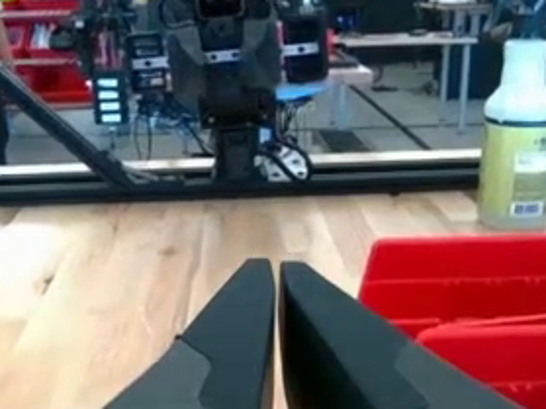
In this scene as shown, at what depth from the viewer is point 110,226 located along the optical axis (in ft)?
2.246

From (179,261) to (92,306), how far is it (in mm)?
105

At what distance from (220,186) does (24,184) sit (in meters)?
0.260

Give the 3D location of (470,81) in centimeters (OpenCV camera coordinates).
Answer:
(150.1, -95.2, 501.7)

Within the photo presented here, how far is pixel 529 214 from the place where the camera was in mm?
650

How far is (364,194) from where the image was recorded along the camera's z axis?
0.773 m

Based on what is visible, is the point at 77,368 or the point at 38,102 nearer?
the point at 77,368

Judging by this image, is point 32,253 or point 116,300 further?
point 32,253

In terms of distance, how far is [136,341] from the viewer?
46.5 centimetres

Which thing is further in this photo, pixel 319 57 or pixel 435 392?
pixel 319 57

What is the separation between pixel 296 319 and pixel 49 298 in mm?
483

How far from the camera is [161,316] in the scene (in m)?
0.500

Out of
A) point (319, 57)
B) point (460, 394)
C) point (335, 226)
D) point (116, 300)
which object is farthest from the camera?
point (335, 226)

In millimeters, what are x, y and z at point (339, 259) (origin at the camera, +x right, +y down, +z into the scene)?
(59, 50, 598)

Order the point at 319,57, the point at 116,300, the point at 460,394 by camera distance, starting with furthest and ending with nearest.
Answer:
the point at 319,57 → the point at 116,300 → the point at 460,394

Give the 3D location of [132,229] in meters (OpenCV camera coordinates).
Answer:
(-0.152, 0.027, 0.671)

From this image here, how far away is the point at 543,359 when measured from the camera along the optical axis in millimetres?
291

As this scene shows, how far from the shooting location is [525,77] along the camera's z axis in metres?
0.625

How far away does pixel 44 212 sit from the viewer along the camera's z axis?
72.7cm

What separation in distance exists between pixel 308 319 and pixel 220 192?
2.241ft

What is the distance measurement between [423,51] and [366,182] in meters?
4.620

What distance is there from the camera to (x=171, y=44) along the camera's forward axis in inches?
22.00

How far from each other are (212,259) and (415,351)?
53.1 cm
